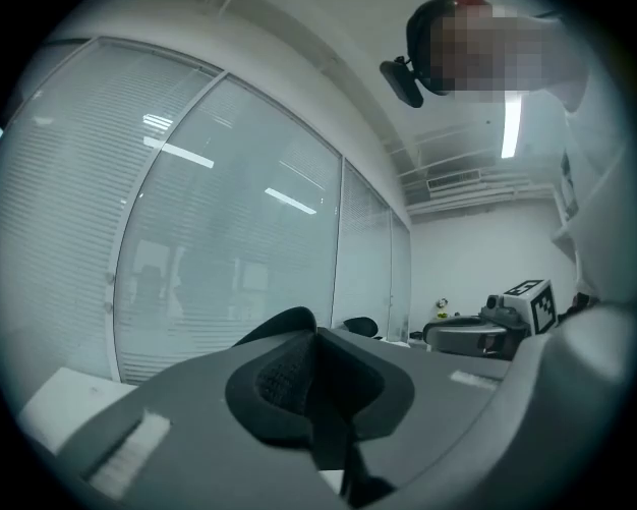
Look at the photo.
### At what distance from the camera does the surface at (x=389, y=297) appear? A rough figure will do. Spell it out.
One hundred sixty-six centimetres.

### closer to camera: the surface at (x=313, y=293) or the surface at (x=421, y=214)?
The surface at (x=313, y=293).

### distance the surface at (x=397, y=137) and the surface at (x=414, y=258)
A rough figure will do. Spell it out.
Two hundred three centimetres.

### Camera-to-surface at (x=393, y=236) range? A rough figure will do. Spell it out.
One hundred eighty-seven centimetres.

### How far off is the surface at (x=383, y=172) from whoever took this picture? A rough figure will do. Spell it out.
One hundred eighty-four centimetres.

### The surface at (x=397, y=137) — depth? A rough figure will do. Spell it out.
One hundred eighty-one centimetres.

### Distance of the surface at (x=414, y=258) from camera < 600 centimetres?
Yes.

